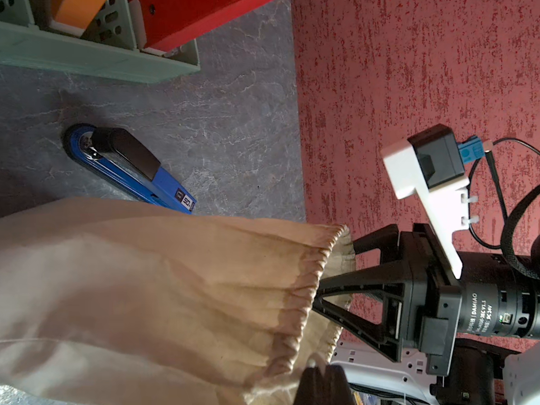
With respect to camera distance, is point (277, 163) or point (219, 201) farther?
point (277, 163)

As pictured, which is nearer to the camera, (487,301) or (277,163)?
(487,301)

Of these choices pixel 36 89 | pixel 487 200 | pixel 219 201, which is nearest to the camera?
pixel 36 89

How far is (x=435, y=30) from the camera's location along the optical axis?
24.73 inches

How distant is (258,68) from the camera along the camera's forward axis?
0.639m

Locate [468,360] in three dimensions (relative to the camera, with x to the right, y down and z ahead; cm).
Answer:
(25.8, 19.3, 35.4)

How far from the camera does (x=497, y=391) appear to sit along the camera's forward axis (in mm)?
338

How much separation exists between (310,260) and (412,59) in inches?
26.52

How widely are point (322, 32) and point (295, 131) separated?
10.04 inches

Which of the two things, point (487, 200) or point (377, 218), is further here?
point (377, 218)

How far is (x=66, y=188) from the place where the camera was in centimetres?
35.7

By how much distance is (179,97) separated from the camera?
18.79 inches

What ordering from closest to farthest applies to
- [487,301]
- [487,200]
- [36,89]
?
[487,301] → [36,89] → [487,200]

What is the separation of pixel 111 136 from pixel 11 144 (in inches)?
3.11

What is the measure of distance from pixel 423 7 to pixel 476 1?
0.107m

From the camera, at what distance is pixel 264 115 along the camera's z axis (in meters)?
0.651

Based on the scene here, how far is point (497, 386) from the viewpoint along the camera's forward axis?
0.341 meters

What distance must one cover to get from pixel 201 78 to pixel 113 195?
0.224 m

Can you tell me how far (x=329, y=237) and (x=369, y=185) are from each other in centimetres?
61.9

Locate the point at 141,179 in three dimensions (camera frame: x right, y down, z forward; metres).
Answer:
(-0.140, -0.024, 0.378)

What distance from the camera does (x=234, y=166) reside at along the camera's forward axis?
1.884ft

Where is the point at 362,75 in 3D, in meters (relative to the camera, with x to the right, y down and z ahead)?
(0.233, -0.294, 0.731)

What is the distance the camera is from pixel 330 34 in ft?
2.515
